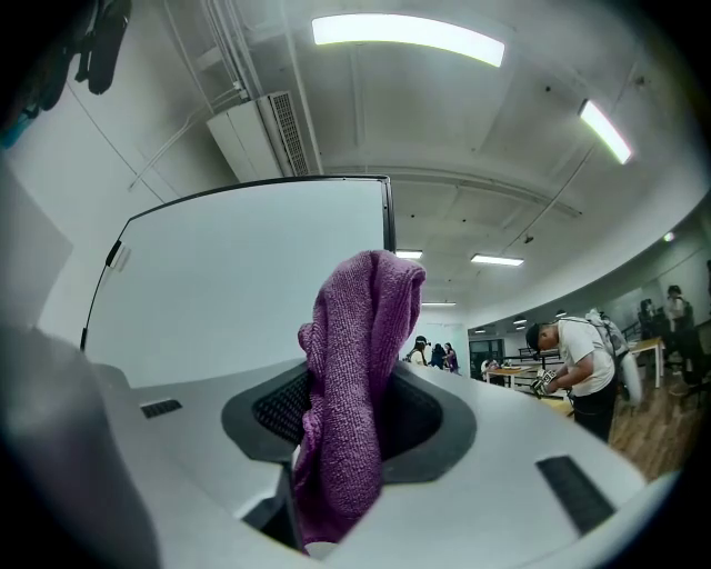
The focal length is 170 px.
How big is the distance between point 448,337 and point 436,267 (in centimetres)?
242.8

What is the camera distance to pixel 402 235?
3470 mm

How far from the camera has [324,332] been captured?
90mm

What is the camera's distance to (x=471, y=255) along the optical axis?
3.751 meters

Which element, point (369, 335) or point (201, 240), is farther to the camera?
point (201, 240)

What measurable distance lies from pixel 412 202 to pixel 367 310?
301.9 centimetres

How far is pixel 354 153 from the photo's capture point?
180.0 centimetres

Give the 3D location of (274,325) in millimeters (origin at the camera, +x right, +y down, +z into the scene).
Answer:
(-115, 70, 230)

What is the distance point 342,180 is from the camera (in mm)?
353

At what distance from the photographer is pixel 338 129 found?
153.1 cm

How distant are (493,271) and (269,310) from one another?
555.5cm

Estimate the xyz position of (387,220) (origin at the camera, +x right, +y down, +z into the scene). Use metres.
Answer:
(0.063, -0.107, 0.301)

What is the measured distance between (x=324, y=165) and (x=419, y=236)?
7.896 ft

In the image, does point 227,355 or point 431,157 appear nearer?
point 227,355

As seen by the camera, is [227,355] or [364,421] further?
[227,355]

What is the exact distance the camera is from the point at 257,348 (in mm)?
216

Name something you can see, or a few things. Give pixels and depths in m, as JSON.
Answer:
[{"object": "whiteboard", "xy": [244, 278], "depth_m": 0.263}, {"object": "cloth", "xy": [349, 389], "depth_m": 0.071}]

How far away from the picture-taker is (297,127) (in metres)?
1.149
